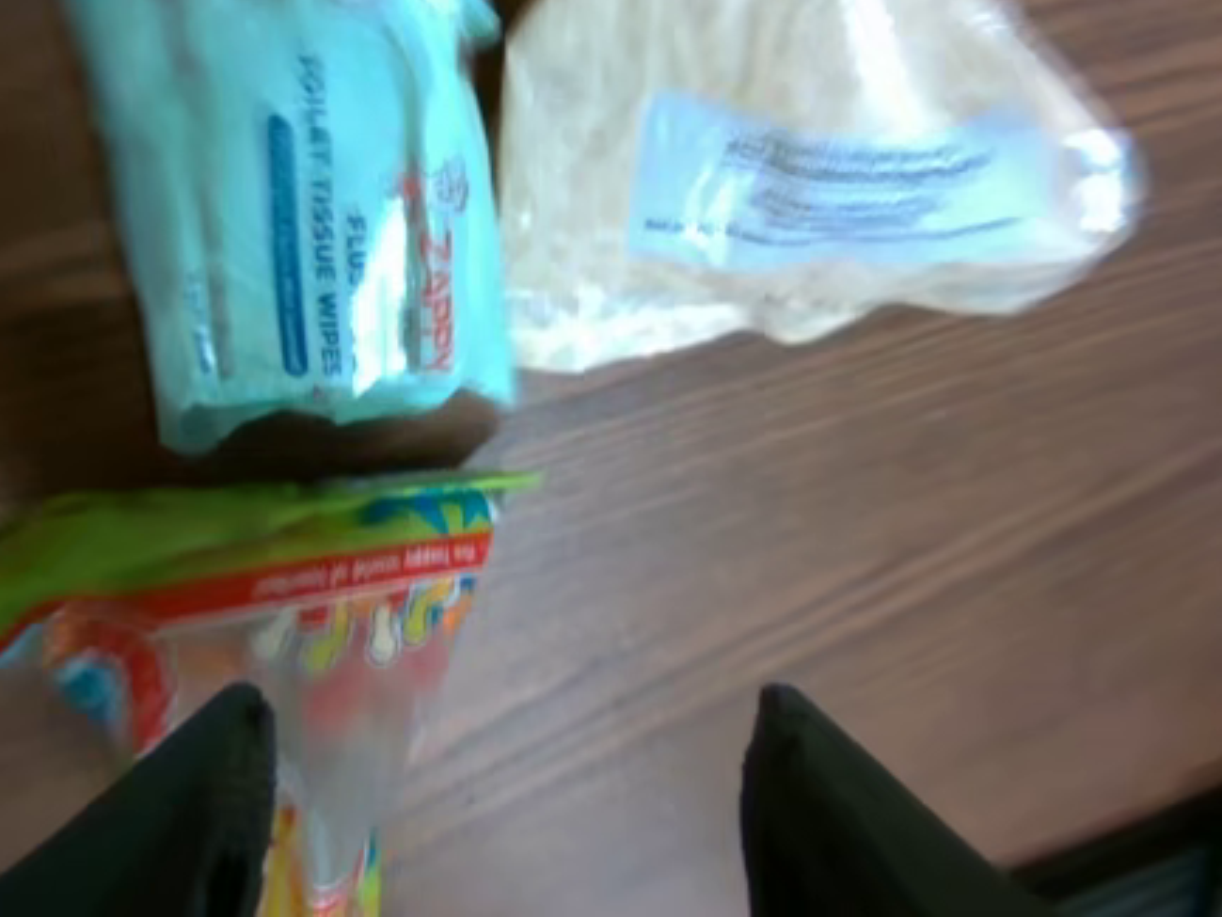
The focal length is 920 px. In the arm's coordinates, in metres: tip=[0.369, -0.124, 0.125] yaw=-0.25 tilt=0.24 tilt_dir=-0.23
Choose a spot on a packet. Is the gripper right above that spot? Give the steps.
Packet: pixel (165, 593)
Spot straight below the gripper: (378, 375)
Gap right in the image ≈ -0.043 m
Gap up in the image ≈ -0.033 m
Image right, in the arm's axes = (cos(yaw), sin(yaw)) = (cos(-0.25), sin(-0.25)) = (0.969, -0.247)
Image up, in the arm's axes = (-sin(yaw), cos(yaw)) = (0.247, 0.969)
Move = gap right × image right + gap up × image up = -0.043 × (0.969, -0.247) + (-0.033) × (0.247, 0.969) = (-0.050, -0.021) m
Goal = tip + move = (0.369, -0.124) + (-0.050, -0.021) = (0.319, -0.145) m
Length of the move = √((-0.050)² + (-0.021)²) = 0.054 m
Lined up (within 0.02 m)? 0.054 ≥ 0.02, so no
